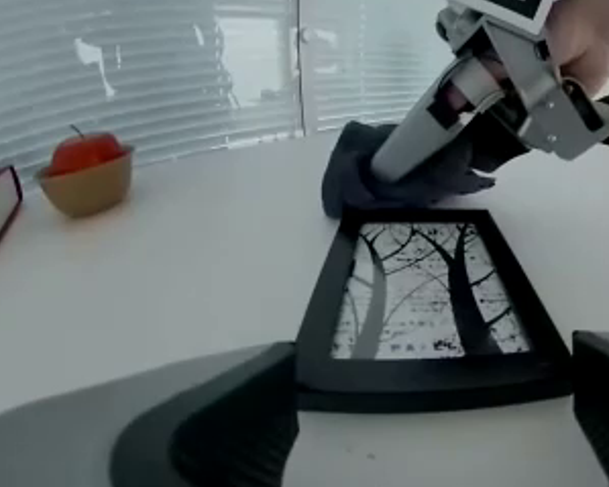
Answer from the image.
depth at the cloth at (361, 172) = 22.5 cm.
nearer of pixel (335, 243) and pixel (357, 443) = Pixel (357, 443).
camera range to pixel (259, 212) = 29.5 cm.
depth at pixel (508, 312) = 12.8 cm.
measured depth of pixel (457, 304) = 14.3 cm.
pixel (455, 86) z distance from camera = 14.9 cm.
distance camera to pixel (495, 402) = 9.8 cm.
